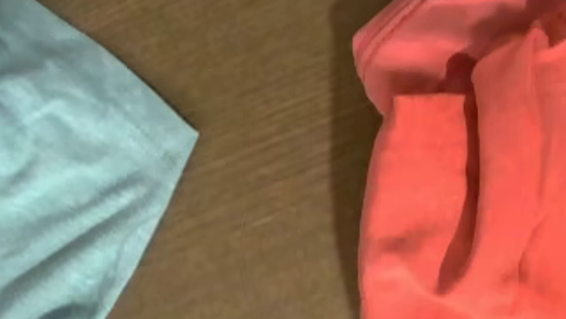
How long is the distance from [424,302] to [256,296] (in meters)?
0.077

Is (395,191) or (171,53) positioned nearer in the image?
(395,191)

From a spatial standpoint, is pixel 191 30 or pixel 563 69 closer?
pixel 563 69

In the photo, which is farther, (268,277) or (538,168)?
(268,277)

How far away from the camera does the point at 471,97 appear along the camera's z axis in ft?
0.706

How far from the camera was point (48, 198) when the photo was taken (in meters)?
0.269

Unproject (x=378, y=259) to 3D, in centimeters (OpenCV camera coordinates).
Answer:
(3.9, 4.1, 23.1)

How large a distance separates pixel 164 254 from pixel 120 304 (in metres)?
0.031

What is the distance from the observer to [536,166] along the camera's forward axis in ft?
0.712

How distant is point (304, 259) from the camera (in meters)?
0.259

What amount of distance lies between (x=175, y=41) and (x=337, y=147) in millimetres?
84

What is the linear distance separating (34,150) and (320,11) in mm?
141

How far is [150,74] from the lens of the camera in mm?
258

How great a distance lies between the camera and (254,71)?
0.828 feet

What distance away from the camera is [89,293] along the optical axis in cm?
27.2

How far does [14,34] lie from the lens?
10.28 inches

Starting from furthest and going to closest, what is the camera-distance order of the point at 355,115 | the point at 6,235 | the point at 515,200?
the point at 6,235 > the point at 355,115 > the point at 515,200

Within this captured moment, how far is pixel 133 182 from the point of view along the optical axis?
0.263m

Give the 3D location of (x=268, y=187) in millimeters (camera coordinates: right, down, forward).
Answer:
(-5, 13, 258)

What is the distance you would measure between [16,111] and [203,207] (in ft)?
0.301

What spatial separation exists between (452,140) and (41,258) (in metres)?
0.190

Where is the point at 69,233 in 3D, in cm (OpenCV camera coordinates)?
(-9.5, 3.3, 27.0)

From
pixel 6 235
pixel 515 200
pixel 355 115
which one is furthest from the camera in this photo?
pixel 6 235
